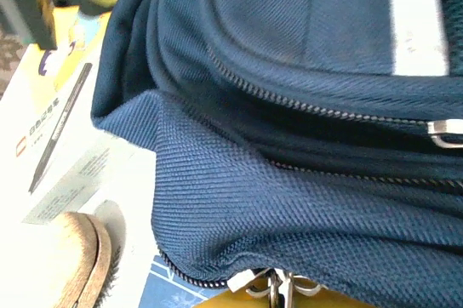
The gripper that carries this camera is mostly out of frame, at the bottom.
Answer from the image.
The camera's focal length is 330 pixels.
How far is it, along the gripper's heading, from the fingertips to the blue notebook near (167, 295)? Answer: Around 0.077 meters
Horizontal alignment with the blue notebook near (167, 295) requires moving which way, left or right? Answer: Left
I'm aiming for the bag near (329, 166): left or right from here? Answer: Right
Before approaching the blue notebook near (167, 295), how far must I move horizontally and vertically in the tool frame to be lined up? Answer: Left 0.064 meters, down 0.079 meters
